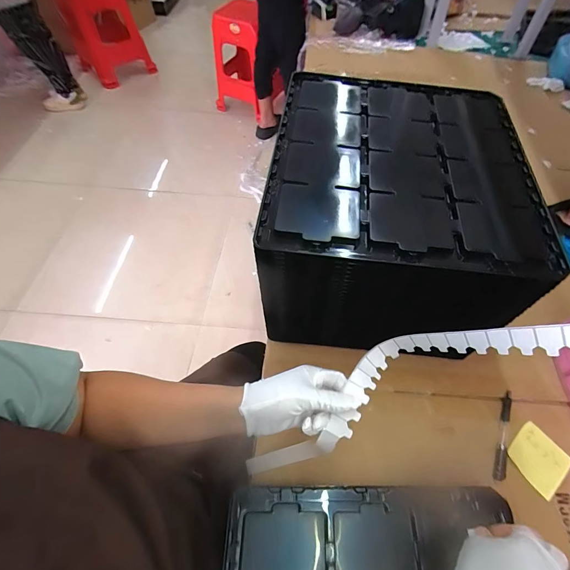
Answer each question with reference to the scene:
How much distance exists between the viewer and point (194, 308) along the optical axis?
1.44 meters

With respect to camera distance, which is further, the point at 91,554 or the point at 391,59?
the point at 391,59

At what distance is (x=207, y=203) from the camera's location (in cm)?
182.4

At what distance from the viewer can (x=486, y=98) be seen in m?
0.52

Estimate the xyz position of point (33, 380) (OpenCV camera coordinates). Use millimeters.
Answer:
(-232, 90, 317)

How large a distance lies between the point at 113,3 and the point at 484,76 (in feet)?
6.23

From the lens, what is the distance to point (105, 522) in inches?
10.86

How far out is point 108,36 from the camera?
77.68 inches

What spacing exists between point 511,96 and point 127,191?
71.52 inches

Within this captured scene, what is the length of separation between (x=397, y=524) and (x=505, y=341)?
1.151 feet

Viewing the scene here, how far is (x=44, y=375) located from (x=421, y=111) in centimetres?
58.6

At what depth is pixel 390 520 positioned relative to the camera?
46.5 centimetres

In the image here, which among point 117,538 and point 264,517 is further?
point 264,517

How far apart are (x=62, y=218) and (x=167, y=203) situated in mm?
567

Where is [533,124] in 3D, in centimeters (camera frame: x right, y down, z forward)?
(69.5, -44.5, 86.8)

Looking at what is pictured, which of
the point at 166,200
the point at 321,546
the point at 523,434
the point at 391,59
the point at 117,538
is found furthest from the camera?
the point at 166,200

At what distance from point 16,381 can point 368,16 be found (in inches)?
56.19

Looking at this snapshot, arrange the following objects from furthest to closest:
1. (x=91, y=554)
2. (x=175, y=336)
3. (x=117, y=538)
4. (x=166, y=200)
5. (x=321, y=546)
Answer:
(x=166, y=200)
(x=175, y=336)
(x=321, y=546)
(x=117, y=538)
(x=91, y=554)

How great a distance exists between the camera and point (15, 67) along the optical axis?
2068 mm

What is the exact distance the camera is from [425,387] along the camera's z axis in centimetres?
49.7

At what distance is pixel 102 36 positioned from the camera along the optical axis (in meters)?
1.99

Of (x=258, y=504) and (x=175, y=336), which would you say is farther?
(x=175, y=336)

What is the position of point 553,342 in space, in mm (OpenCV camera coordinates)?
(240, 52, 266)
